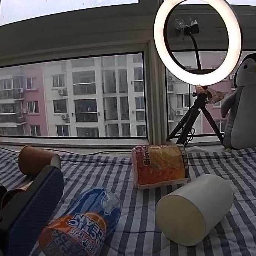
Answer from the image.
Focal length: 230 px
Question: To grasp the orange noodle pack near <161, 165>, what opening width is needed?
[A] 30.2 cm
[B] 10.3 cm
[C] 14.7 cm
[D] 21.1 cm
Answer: [B]

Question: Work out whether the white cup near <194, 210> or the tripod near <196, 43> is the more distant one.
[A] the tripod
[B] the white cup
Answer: [A]

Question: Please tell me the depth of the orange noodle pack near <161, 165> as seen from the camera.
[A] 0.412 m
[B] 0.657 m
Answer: [A]

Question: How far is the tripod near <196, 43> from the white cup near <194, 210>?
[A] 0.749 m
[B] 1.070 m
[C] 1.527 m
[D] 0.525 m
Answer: [D]

